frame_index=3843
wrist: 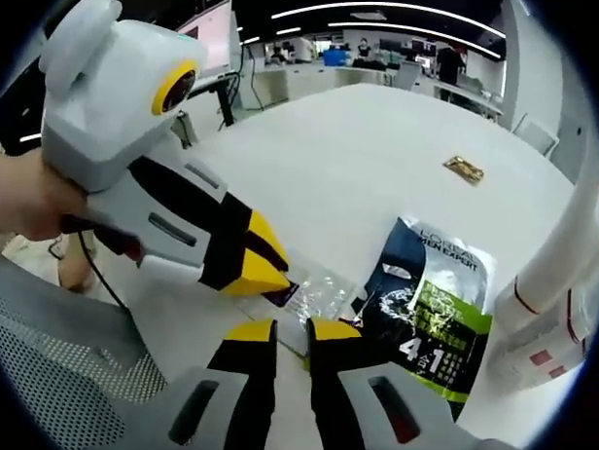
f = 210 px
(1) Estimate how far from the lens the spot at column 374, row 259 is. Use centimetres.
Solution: 15.7 centimetres
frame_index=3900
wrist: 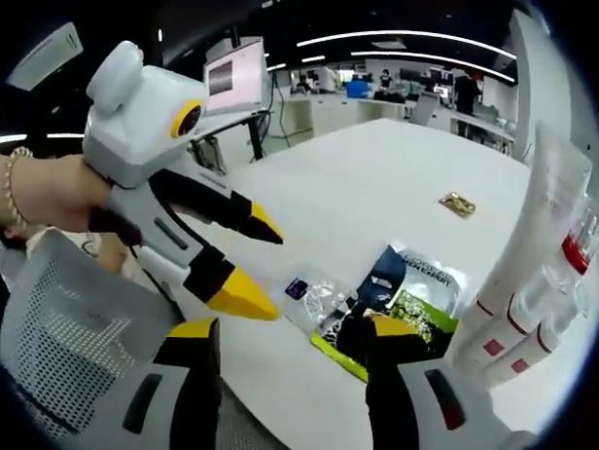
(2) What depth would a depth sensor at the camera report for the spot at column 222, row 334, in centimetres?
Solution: 17.4 centimetres
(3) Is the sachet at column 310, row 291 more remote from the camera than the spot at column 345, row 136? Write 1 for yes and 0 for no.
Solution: 0
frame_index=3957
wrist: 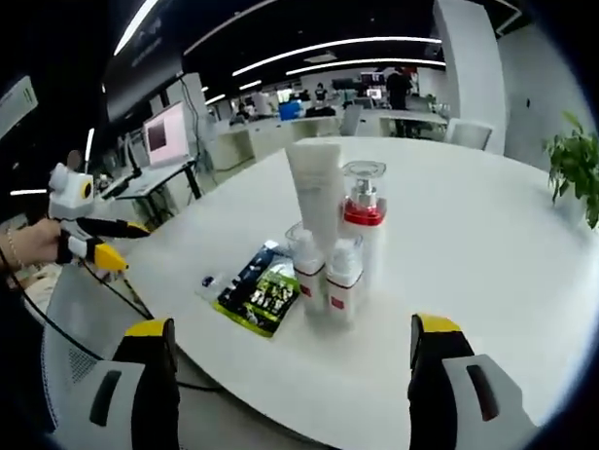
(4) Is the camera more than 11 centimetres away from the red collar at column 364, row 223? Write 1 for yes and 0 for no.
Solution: 1
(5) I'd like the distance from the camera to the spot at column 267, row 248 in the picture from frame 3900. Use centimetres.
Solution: 26.8 centimetres
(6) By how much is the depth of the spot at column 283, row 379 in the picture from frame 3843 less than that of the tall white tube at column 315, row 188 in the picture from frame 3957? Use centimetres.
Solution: 9.7 centimetres
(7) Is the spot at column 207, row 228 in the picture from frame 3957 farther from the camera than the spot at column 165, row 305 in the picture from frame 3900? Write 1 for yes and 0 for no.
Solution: 1
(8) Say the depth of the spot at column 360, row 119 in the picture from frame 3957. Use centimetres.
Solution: 204.1 centimetres
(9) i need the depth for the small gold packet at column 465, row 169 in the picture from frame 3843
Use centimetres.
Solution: 24.0 centimetres
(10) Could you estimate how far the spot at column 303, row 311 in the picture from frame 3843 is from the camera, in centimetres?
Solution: 13.4 centimetres
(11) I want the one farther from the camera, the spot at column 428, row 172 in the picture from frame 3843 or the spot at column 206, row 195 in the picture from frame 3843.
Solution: the spot at column 428, row 172 in the picture from frame 3843
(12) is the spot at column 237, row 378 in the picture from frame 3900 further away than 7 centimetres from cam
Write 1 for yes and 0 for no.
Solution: 1
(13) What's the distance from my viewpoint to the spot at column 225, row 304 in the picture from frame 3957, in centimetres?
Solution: 27.5 centimetres
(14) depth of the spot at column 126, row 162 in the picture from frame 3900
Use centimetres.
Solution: 7.6 centimetres
